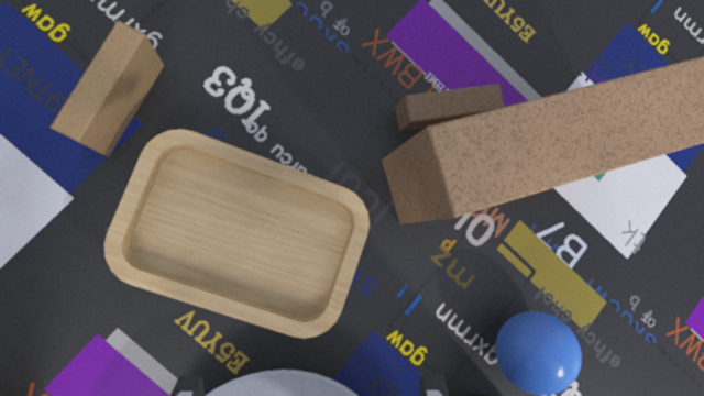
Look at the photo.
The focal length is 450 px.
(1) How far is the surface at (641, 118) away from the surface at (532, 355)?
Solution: approximately 11.4 centimetres
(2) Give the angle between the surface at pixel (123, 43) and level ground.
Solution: approximately 0°
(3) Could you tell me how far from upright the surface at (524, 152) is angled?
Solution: approximately 90°
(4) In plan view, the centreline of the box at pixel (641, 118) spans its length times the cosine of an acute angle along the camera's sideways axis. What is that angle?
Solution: approximately 16°
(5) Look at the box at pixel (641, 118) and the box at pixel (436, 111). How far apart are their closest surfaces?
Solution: approximately 0.7 centimetres
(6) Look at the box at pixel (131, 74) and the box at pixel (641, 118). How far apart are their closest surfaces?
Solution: approximately 12.0 centimetres
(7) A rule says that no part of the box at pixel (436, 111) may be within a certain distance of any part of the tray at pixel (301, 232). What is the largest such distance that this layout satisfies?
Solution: approximately 4.5 centimetres
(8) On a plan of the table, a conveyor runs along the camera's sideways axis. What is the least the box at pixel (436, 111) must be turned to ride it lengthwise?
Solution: approximately 10°
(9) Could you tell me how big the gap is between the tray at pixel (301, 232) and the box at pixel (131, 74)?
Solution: approximately 1.8 centimetres
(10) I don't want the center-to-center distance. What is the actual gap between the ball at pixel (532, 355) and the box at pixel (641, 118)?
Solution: approximately 6.0 centimetres
